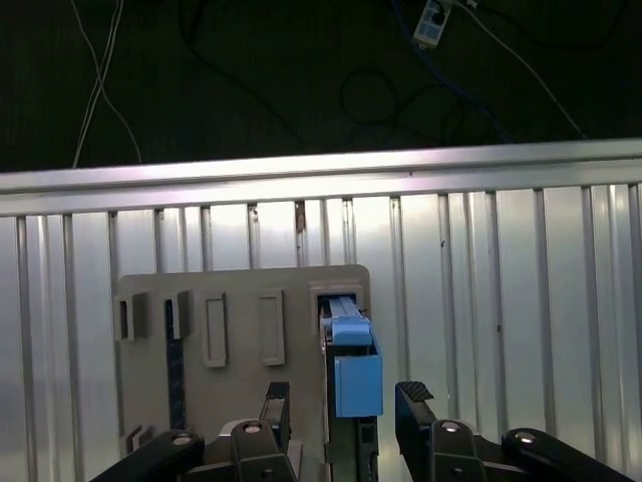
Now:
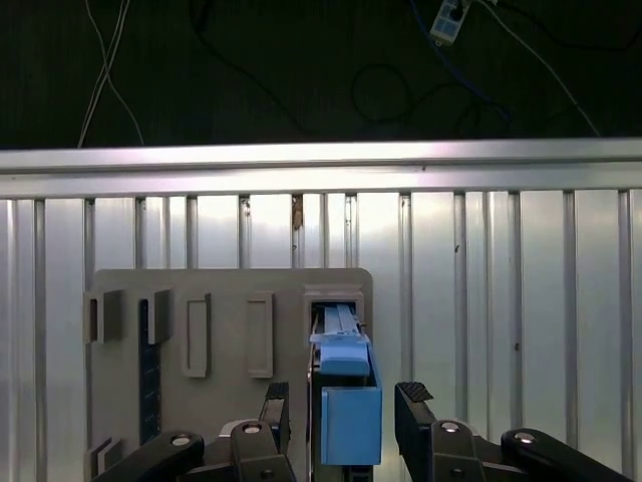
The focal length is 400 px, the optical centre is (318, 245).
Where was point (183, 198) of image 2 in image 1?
[197, 208]
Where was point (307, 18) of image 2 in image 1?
[295, 26]
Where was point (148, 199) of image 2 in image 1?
[166, 210]
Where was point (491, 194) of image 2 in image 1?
[470, 194]
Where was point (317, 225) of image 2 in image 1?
[318, 227]
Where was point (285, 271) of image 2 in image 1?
[291, 270]
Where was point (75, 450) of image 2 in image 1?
[108, 438]
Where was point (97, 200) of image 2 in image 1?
[120, 213]
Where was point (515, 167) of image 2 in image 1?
[491, 170]
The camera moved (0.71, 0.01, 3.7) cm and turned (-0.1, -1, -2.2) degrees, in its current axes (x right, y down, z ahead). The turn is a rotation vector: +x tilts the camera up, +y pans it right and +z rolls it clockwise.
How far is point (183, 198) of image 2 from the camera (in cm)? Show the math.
Match in image 1: (197, 208)
Lens distortion: small
Without the rotation = (197, 208) rotated by (0.1, 1, 2.2) degrees = (206, 203)
Shift in x = 206 − 183 = 23 px
Pixels from centre = 206 − 318 = -112 px
Depth = (focal length × move right − pixels from centre × move ahead) ÷ shift = (400 × 0.71 − (-112) × 3.7) ÷ 23 = (284 − (-414.4)) ÷ 23 = 698.4 ÷ 23 = 30.4 cm
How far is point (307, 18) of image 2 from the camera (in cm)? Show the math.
Match in image 1: (295, 26)
Lens distortion: small
Without the rotation = (295, 26) rotated by (0.1, 1, 2.2) degrees = (310, 25)
Shift in y = 25 − 18 = 7 px, too small to triangulate
Estimated depth ≈ 113.1 cm
